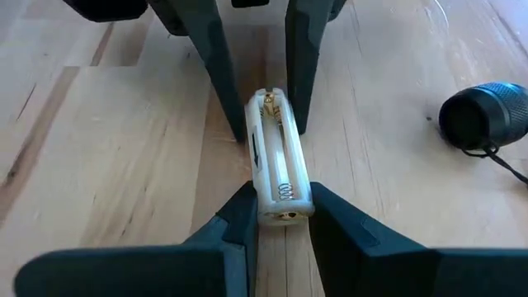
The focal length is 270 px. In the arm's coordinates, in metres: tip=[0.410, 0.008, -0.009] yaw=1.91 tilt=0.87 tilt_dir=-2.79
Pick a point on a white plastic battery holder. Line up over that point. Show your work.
White plastic battery holder: pixel (276, 157)
Spot straight below the gripper: (289, 195)
Offset right in the image ≈ -0.005 m
Offset up in the image ≈ 0.010 m
Image right, in the arm's axes = (cos(yaw), sin(yaw)) = (cos(1.91), sin(1.91)) = (-0.333, 0.943)
Image up, in the arm's axes = (-sin(yaw), cos(yaw)) = (-0.943, -0.333)
Move = offset right · image right + offset up · image up = -0.005 · (-0.333, 0.943) + 0.010 · (-0.943, -0.333) = (-0.008, -0.008) m
New position = tip + move = (0.410, 0.008) + (-0.008, -0.008) = (0.402, 0.000) m
Distance to move = √((-0.008)² + (-0.008)²) = 0.011 m
Lined up already (within 0.02 m)? 0.011 < 0.02, so yes
